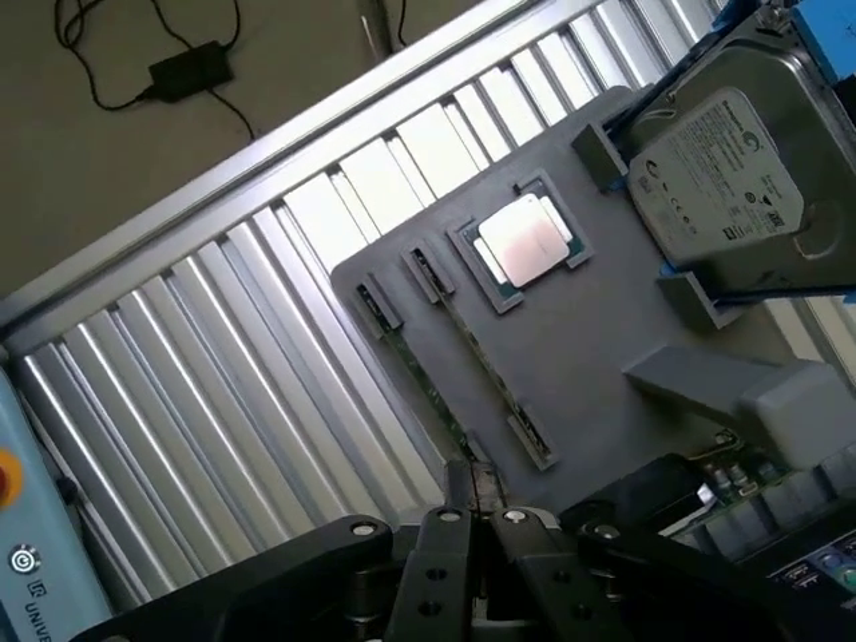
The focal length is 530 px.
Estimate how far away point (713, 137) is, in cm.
20.6
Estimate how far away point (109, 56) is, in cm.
115.6
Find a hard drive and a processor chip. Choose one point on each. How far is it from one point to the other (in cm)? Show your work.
Hard drive: pixel (741, 181), depth ≈ 20.6 cm
Processor chip: pixel (527, 237), depth ≈ 29.1 cm
Difference across the image ≈ 6.9 cm
Depth difference = 29.1 - 20.6 = 8.5 cm
Total distance = √(difference across the image² + depth difference²) = √(6.9² + 8.5²) = 10.9 cm
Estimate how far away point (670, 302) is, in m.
0.30
